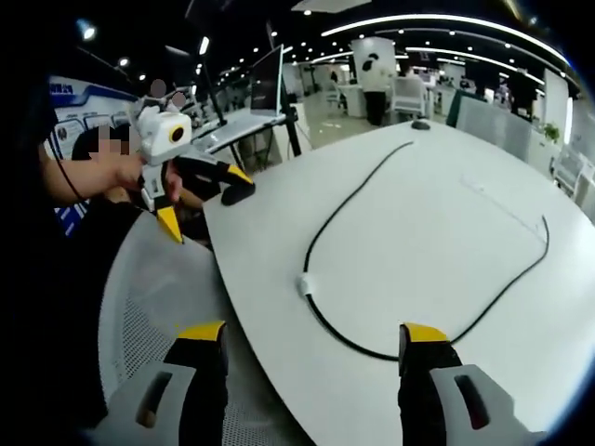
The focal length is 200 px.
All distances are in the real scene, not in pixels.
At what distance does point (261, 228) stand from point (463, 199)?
46.2 cm

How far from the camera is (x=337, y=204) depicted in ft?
1.325

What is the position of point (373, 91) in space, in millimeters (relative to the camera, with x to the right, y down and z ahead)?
(1127, -2349, 2567)

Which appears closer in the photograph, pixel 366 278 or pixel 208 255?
pixel 366 278

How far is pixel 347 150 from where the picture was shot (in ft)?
1.974

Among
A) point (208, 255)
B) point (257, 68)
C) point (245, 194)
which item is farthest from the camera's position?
point (257, 68)

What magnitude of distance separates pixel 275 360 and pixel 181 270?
0.208 meters

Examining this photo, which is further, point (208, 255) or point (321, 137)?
point (321, 137)

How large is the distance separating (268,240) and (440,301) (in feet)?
1.012

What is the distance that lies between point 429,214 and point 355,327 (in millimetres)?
265

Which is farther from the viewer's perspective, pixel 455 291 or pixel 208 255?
pixel 208 255

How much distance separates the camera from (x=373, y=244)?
12.24 inches

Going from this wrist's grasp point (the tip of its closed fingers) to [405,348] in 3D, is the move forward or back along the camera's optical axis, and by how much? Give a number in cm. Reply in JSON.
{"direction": "back", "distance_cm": 5.5}

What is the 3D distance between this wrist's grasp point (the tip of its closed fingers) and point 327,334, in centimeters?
12.0

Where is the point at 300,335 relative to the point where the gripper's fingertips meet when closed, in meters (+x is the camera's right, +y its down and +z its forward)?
(-0.011, 0.072, 0.100)

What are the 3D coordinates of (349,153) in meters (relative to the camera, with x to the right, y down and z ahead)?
(0.136, -0.245, 0.583)

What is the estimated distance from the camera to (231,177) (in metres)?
0.292

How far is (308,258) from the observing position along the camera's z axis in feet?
1.019

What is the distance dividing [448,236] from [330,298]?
238 millimetres

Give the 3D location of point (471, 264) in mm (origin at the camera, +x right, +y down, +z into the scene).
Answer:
(271, 55, 235)

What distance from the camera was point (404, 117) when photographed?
8.201 feet

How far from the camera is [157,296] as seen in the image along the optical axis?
0.207 meters

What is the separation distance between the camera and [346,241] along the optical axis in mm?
328

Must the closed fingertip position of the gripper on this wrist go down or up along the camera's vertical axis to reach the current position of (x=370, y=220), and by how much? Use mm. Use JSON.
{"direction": "up", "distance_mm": 81}

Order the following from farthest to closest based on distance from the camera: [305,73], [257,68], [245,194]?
[305,73]
[257,68]
[245,194]

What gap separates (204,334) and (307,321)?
0.182 metres

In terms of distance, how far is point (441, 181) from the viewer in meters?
0.404
